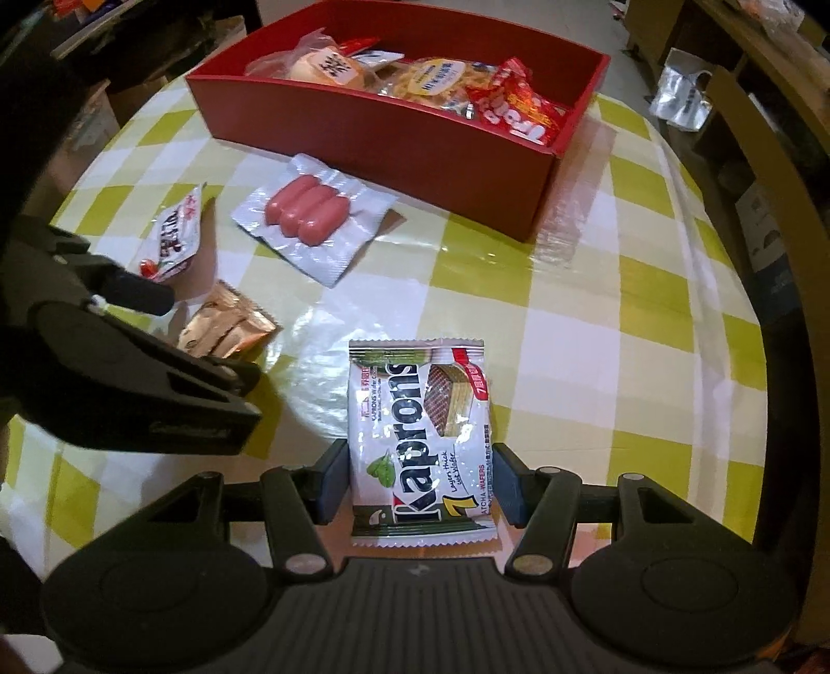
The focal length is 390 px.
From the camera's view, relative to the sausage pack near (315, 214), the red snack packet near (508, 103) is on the right.
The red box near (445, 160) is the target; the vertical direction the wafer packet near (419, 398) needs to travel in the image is up.
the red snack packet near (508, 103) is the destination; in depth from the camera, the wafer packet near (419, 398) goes farther
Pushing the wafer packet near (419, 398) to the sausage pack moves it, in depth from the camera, farther
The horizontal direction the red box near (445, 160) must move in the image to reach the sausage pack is left.
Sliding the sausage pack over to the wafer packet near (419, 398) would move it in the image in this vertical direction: down.
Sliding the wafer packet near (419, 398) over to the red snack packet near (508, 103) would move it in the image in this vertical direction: up.
